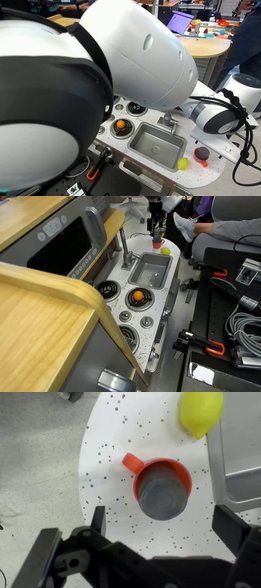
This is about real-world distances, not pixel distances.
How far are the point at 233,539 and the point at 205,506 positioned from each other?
0.407 feet

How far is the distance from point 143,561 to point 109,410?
17.6 cm

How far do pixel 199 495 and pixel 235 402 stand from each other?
137mm

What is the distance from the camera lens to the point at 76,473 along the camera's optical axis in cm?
83.2

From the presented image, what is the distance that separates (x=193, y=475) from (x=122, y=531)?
115mm

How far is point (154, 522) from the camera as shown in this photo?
26.3 centimetres

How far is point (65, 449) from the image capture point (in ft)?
2.620

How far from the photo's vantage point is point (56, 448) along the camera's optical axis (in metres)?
0.798

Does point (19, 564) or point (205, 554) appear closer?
point (205, 554)

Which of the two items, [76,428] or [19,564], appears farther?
[19,564]

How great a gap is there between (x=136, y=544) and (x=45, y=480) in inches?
27.11

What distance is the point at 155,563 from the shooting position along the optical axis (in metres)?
0.089

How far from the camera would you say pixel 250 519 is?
0.263 meters

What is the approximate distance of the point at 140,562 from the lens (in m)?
0.085

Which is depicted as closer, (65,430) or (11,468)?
(65,430)

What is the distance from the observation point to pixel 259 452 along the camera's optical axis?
0.295 meters

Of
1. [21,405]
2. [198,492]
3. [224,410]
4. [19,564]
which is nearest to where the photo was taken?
[198,492]

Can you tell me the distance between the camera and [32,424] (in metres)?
0.768

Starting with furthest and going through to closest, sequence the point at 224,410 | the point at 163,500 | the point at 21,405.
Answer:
1. the point at 21,405
2. the point at 224,410
3. the point at 163,500

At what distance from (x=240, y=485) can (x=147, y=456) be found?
0.472 feet

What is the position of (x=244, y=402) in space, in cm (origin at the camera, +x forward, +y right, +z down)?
(27.1, 15.2, -11.7)

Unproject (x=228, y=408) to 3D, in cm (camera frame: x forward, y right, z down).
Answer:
(27.2, 13.2, -11.0)

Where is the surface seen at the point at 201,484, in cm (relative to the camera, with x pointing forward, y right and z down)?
(24.6, 8.7, -0.6)
